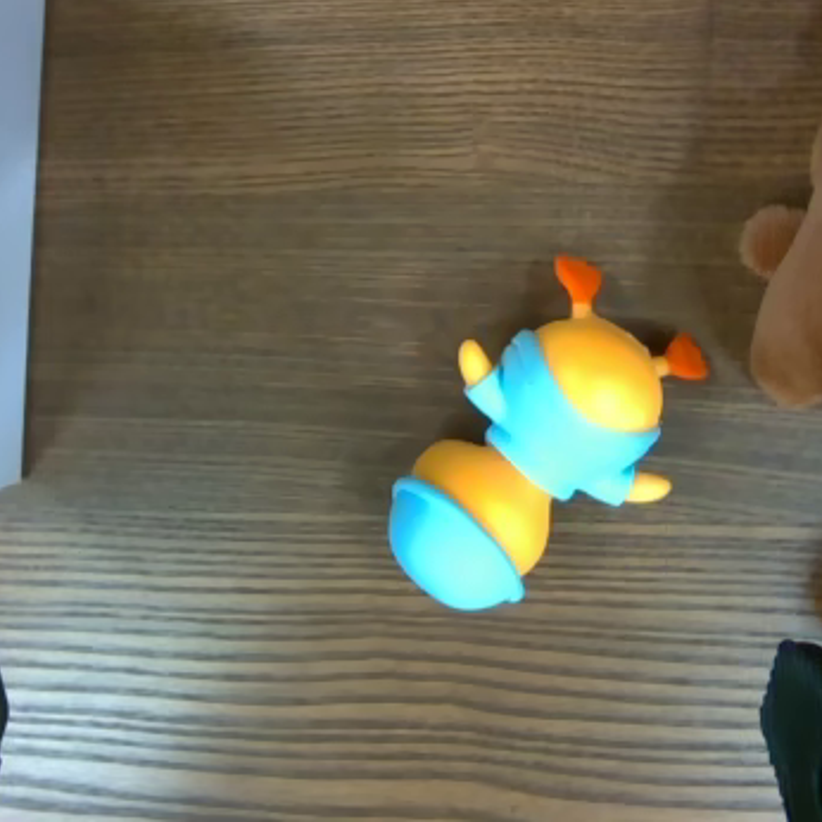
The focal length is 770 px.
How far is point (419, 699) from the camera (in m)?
0.289
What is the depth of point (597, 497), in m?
0.249
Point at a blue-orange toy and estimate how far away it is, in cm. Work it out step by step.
Pixel: (568, 397)
Opposite edges: (403, 565), (644, 347)
Apparent size = √((644 − 403)² + (565 − 347)²) = 325 px
Real size ≈ 10.1 cm
Distance = focal length × real size / apparent size = 770 × 10.1 / 325 = 23.9 cm
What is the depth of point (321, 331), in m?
0.281
